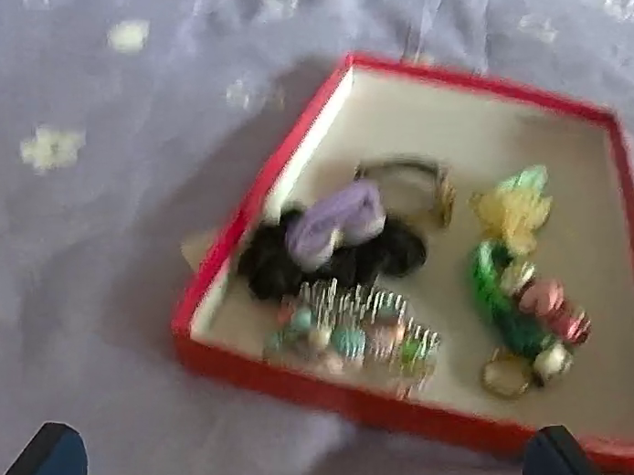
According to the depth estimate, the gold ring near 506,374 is twenty-four centimetres from the camera.
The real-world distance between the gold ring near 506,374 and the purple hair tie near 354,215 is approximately ten centimetres.
